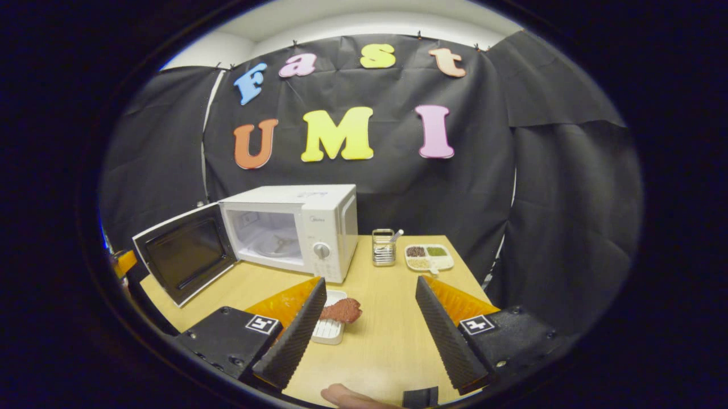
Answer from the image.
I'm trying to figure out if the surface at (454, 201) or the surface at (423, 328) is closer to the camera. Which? It's the surface at (423, 328).
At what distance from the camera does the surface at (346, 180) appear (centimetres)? 84.9 cm or so.
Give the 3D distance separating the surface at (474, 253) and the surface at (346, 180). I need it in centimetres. Around 80.9 cm, point to point.
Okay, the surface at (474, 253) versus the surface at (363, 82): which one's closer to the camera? Should be the surface at (363, 82).
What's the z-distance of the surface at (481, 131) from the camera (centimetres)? 67.1 cm or so.
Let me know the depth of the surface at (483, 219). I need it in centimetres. It's about 77.7 cm away.
